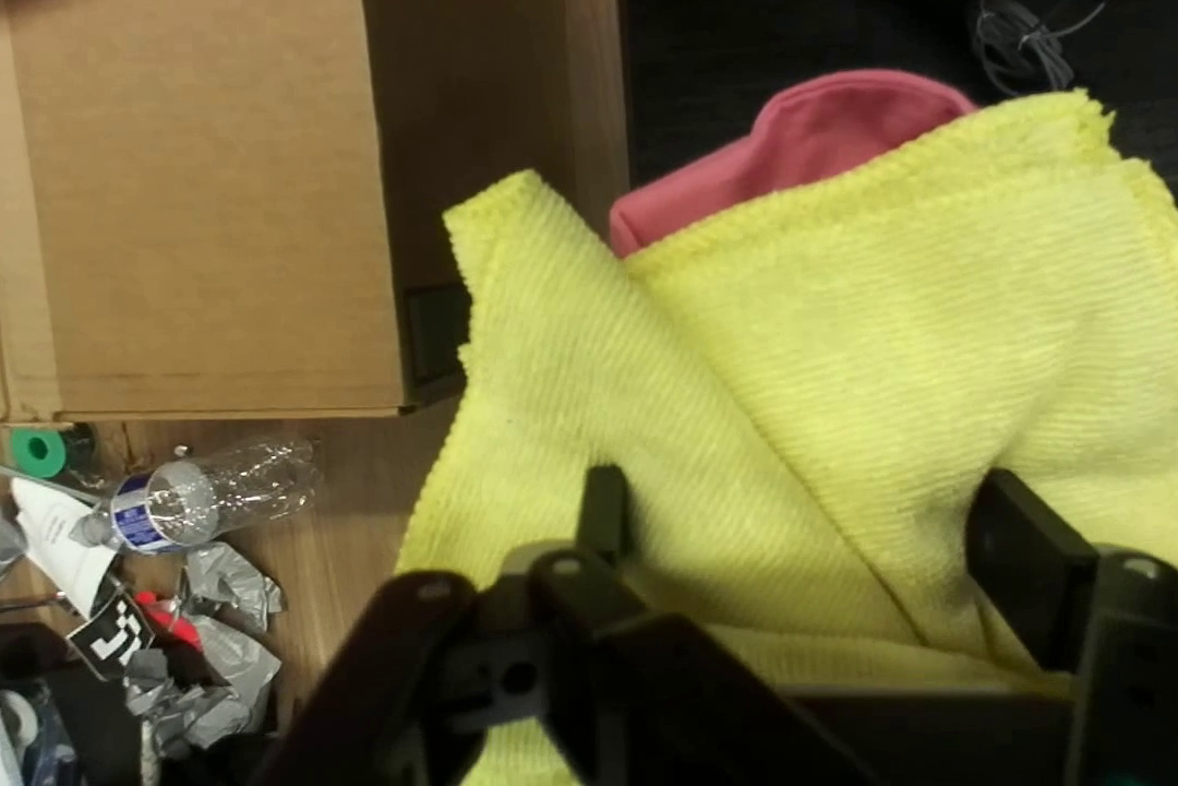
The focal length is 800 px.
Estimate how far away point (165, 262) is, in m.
0.313
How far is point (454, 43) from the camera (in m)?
0.352
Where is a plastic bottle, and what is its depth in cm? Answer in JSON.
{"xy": [231, 489], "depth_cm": 62.2}
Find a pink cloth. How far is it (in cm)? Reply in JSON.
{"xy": [851, 112], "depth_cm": 17.7}
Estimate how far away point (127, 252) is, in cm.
31.5
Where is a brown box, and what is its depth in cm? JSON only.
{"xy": [221, 151], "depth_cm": 29.9}
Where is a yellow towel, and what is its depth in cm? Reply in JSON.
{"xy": [924, 323], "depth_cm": 15.0}
